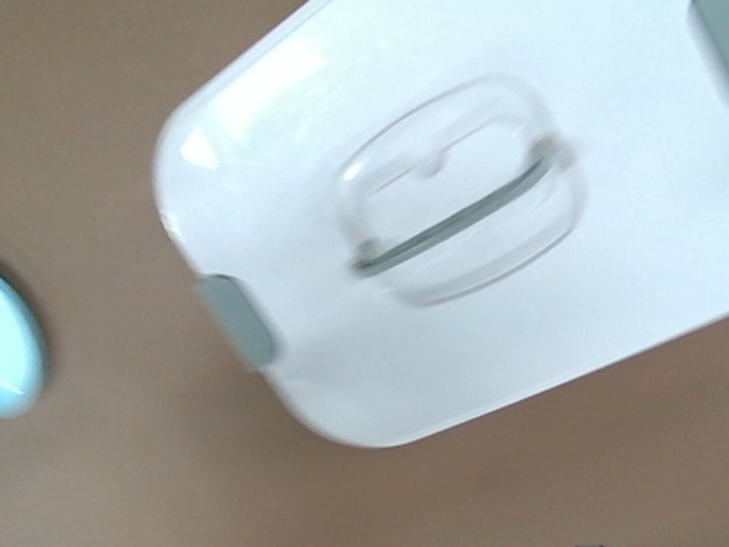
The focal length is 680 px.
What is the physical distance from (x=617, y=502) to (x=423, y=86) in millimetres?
405

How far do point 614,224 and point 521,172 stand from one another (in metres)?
0.05

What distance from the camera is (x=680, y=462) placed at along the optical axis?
52.0 cm

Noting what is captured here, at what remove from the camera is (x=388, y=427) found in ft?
1.35

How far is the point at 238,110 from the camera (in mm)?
371

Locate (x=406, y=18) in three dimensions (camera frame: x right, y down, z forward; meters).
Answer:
(0.020, -0.120, 0.326)

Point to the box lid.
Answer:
[504,156]

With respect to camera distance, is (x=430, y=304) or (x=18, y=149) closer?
(x=430, y=304)

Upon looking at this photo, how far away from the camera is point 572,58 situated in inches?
12.10

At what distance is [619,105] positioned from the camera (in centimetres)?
30.7

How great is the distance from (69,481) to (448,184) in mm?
620

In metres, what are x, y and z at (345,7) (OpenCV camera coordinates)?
(-0.009, -0.127, 0.334)

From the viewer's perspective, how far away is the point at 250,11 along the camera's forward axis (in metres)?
0.51

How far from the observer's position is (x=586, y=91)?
1.018 feet

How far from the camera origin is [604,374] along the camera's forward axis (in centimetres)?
51.7

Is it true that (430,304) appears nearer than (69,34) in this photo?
Yes

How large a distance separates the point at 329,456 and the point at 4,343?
1.166 feet
